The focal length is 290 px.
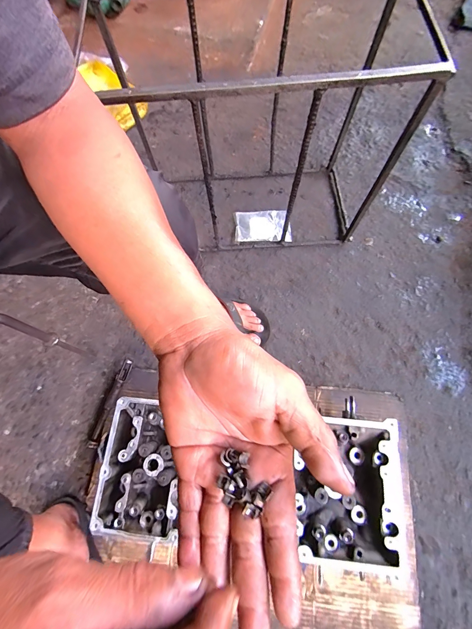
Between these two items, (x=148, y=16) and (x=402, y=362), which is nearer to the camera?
(x=402, y=362)

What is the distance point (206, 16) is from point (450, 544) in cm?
159.1

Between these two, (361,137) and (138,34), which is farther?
(138,34)

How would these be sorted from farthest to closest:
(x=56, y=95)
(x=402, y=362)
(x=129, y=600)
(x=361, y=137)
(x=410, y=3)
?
(x=410, y=3) → (x=361, y=137) → (x=402, y=362) → (x=56, y=95) → (x=129, y=600)

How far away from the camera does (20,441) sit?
0.66 m

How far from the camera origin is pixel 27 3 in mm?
172

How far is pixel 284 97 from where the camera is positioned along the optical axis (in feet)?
3.15

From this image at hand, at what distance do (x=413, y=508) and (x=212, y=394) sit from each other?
0.65 metres

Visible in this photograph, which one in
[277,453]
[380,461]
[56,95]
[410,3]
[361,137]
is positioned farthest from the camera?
[410,3]

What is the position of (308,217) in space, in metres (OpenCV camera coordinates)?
(0.205, -0.272, 0.827)

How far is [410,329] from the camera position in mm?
707

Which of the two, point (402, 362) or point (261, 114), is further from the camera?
point (261, 114)

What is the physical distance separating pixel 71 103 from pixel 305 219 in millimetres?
700

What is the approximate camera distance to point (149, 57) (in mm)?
1120

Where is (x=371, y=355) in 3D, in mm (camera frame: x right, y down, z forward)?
(317, 96, 686)

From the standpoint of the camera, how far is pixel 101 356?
2.325 ft

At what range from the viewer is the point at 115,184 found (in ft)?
0.67

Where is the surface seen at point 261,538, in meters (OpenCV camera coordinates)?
(0.014, 0.124, 0.163)

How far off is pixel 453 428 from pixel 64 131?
32.13 inches

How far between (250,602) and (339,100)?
3.972ft

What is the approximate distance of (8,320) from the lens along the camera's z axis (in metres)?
0.47

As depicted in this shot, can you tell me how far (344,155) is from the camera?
894 millimetres

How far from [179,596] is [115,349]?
2.108 ft
